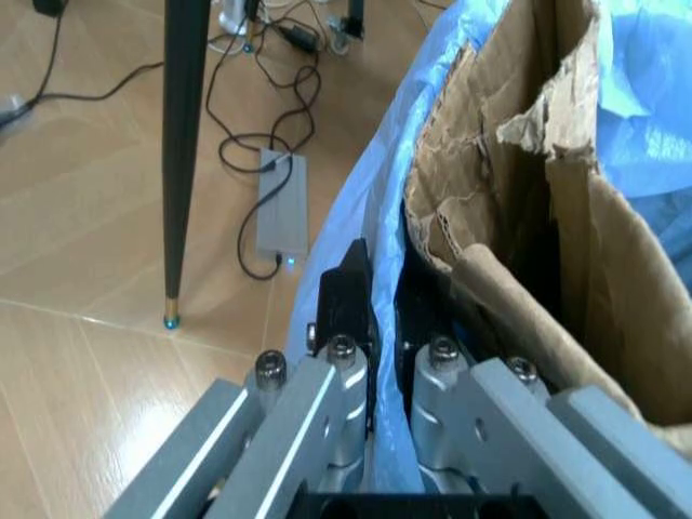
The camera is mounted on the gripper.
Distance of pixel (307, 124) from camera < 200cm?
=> Yes.
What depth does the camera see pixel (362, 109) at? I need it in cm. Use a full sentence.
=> Pixel (362, 109) has a depth from the camera of 126.7cm.
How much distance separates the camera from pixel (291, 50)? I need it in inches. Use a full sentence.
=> The z-distance from the camera to pixel (291, 50) is 50.2in.
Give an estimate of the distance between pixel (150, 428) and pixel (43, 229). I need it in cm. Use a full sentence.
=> The distance from pixel (150, 428) to pixel (43, 229) is 43.5cm.
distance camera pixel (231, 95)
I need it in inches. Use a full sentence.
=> In this image, the depth of pixel (231, 95) is roughly 43.7in.
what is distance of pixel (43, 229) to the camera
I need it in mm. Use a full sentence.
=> The camera is separated from pixel (43, 229) by 795mm.
